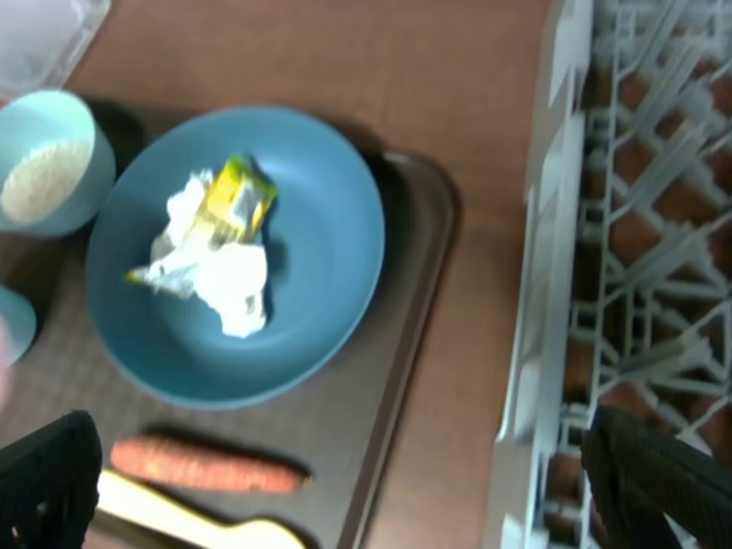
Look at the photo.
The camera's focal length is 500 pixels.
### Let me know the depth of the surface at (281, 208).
363 mm

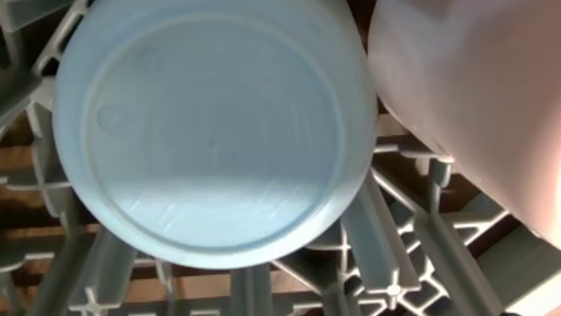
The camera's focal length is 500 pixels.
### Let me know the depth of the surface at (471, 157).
109 mm

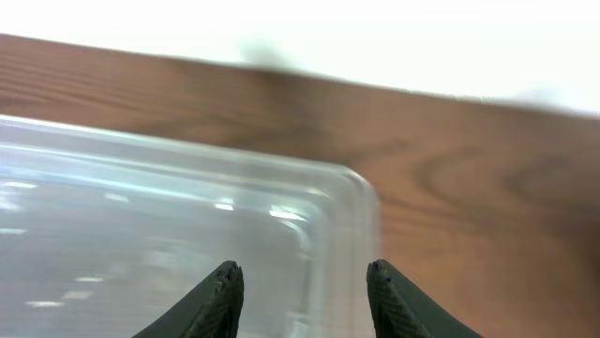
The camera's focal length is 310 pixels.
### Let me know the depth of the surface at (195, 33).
271 mm

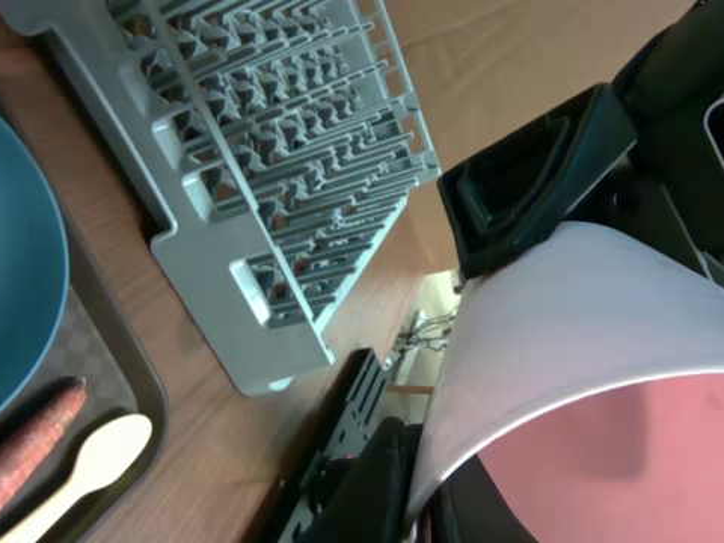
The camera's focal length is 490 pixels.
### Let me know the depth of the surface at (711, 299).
67 mm

